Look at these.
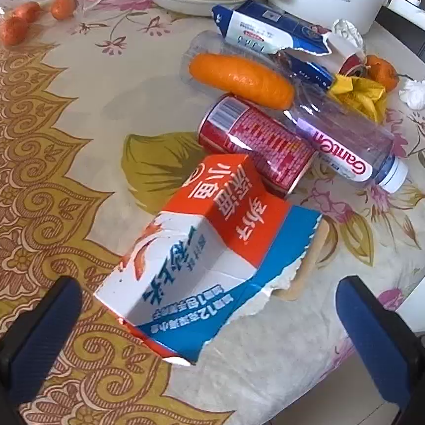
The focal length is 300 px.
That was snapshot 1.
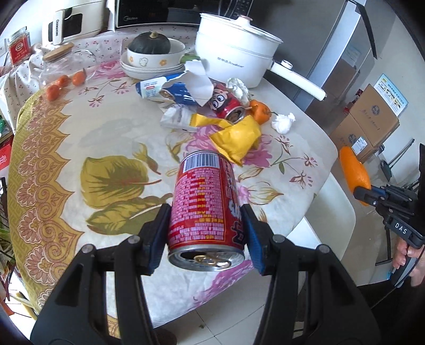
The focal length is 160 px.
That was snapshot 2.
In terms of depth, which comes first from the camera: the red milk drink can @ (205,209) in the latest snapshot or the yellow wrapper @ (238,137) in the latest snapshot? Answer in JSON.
{"estimate": "red milk drink can"}
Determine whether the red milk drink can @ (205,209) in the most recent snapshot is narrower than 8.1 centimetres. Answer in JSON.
{"estimate": true}
